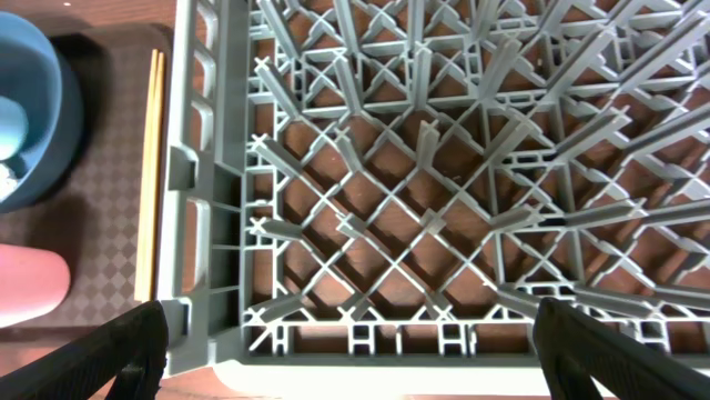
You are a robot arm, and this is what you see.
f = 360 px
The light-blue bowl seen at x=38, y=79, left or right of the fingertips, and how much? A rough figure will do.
Left by 13 inches
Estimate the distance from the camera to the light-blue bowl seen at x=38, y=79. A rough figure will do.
14 inches
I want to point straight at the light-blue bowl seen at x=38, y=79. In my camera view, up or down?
Up
